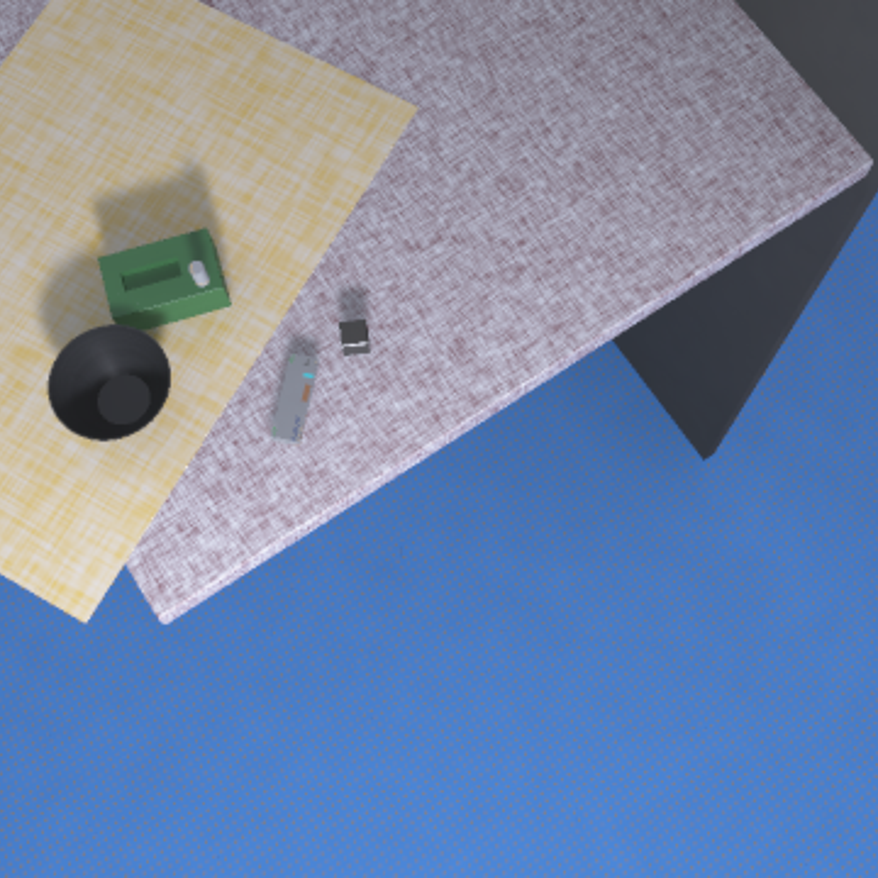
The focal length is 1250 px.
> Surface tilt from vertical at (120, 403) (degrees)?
90
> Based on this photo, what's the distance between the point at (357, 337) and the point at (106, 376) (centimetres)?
22
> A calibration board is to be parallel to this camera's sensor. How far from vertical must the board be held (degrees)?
73
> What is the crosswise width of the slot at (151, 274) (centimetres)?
2
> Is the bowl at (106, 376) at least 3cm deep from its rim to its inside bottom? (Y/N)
Y
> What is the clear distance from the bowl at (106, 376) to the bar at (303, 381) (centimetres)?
9
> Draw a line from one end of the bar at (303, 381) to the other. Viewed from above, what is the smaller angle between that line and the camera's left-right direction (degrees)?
79
